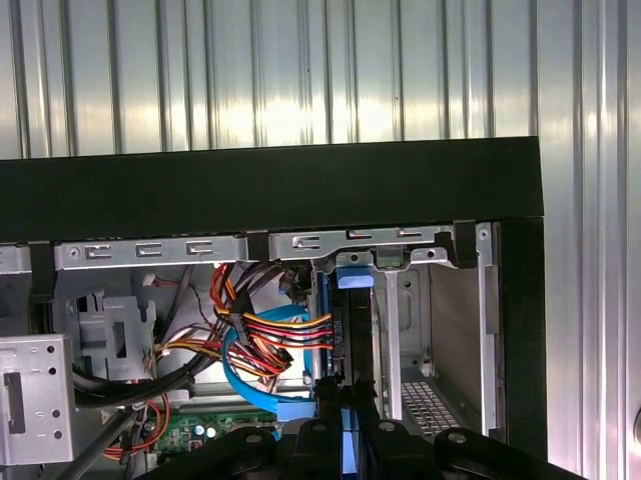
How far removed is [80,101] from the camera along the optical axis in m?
0.331

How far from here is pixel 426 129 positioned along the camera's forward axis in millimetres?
344

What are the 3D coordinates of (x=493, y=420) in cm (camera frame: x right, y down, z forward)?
(8.0, 8.1, 18.1)

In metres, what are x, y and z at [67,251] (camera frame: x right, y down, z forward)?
(-0.110, 0.003, 0.171)

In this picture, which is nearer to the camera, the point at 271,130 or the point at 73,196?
the point at 73,196

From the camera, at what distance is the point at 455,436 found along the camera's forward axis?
0.352 feet

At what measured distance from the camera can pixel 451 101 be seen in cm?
34.4

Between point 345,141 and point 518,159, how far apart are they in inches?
7.51

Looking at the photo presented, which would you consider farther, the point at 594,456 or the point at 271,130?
the point at 594,456

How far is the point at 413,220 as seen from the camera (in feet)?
0.561

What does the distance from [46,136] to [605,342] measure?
1.717ft

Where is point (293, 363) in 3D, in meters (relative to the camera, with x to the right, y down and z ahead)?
(-0.023, 0.102, 0.341)

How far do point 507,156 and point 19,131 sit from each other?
0.375 metres

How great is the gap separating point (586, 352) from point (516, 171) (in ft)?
0.900

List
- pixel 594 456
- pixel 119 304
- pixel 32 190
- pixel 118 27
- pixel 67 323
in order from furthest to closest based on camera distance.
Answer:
pixel 594 456 > pixel 118 27 > pixel 119 304 > pixel 67 323 > pixel 32 190

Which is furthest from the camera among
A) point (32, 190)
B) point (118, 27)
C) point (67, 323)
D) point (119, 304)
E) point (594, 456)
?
point (594, 456)

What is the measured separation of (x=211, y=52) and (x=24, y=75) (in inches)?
6.19

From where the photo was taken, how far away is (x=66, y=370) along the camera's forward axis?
181mm

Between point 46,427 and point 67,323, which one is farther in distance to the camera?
point 67,323

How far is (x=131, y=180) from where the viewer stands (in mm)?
166

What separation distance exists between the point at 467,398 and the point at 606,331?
0.614 ft

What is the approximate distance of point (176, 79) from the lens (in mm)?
334

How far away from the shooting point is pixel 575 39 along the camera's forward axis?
34.5cm
